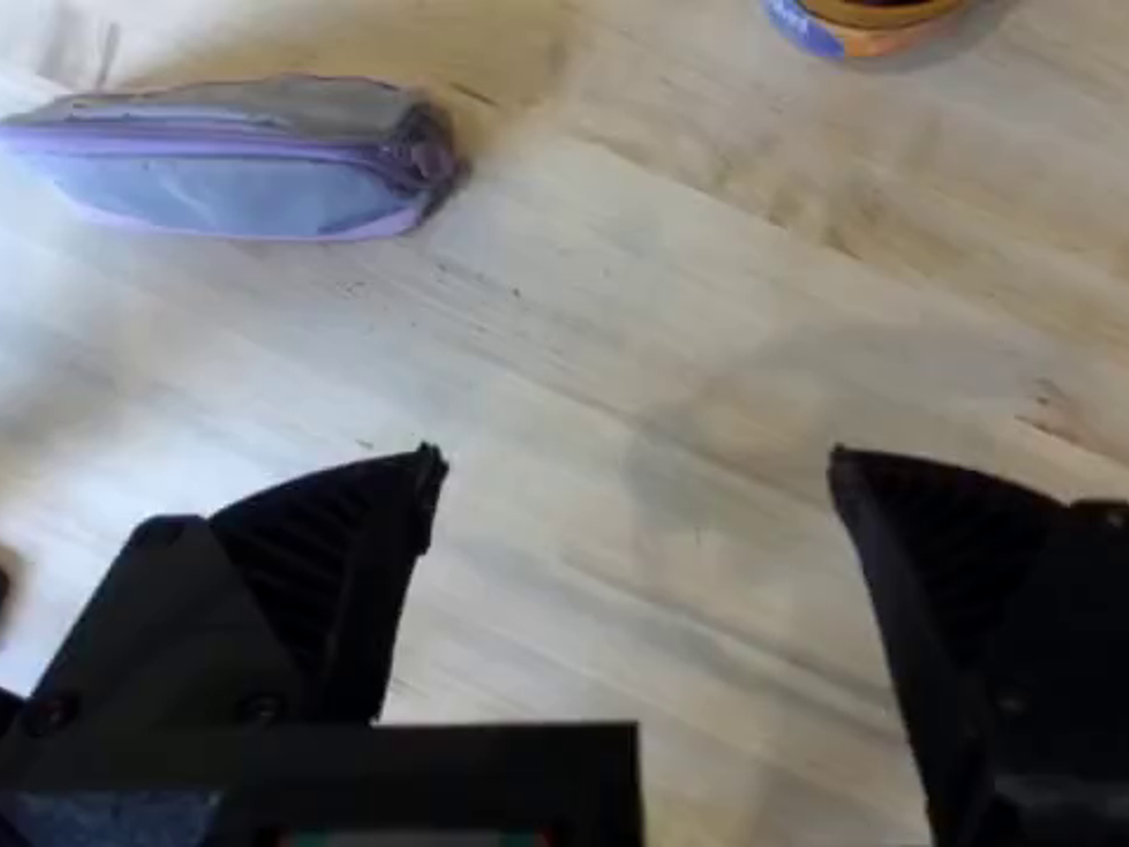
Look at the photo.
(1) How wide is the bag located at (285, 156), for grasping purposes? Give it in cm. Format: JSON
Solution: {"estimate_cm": 7.7}
